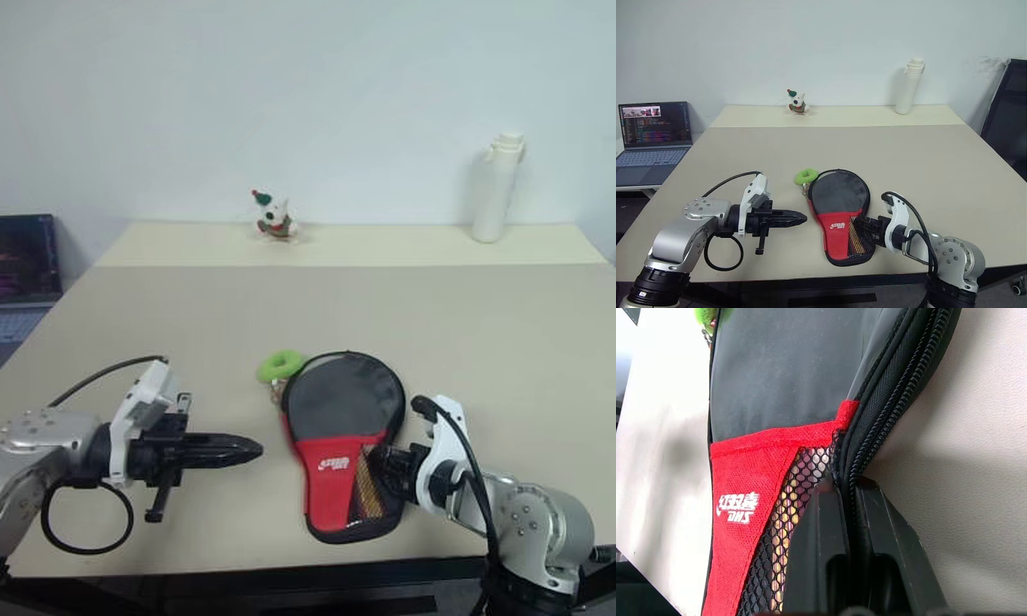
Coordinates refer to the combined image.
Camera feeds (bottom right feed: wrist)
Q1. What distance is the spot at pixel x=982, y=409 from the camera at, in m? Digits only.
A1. 0.085

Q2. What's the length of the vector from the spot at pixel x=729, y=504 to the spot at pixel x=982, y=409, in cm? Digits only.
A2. 12.0

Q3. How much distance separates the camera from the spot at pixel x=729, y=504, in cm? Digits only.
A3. 13.3

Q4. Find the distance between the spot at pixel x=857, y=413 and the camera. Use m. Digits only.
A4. 0.084

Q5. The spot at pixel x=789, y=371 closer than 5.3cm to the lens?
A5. nope

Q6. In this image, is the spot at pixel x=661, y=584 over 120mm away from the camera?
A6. yep

